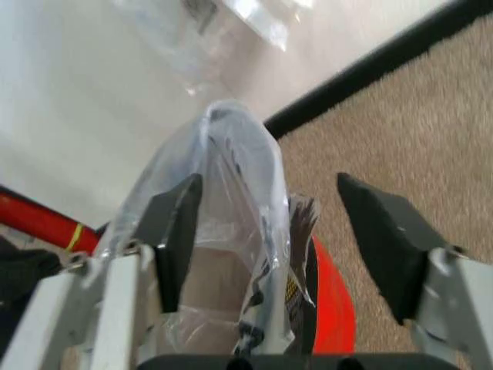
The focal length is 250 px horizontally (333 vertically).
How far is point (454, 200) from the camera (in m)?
0.33
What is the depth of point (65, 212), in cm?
80.2
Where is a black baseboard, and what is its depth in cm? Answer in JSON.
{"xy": [449, 15], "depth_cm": 38.4}
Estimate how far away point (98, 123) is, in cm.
53.9
